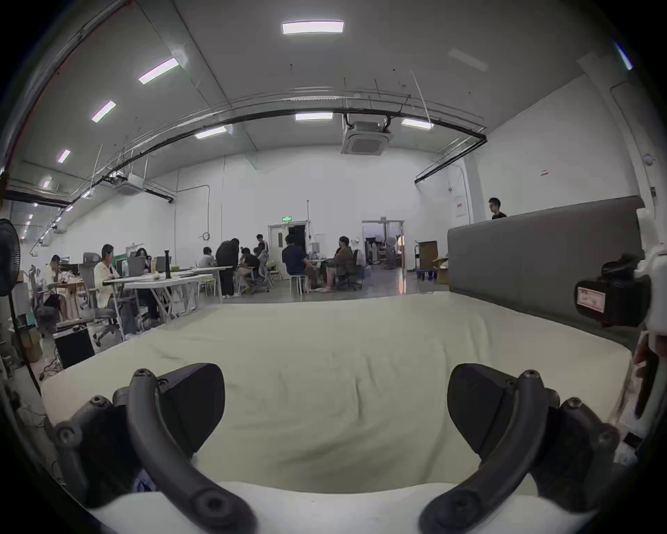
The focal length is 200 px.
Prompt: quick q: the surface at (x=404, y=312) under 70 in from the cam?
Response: yes

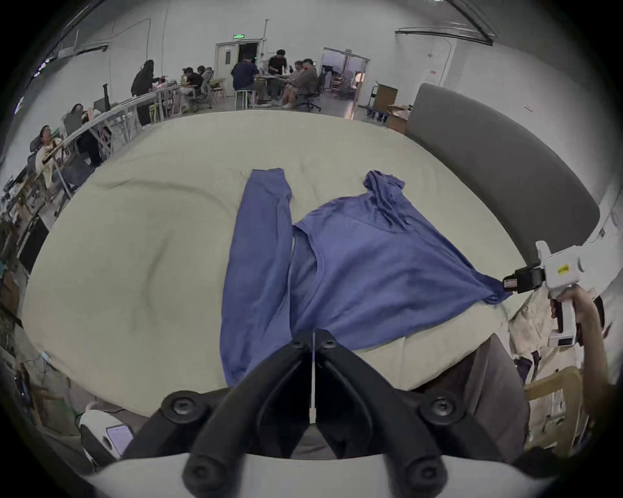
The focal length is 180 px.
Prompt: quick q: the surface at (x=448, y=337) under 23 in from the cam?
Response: yes

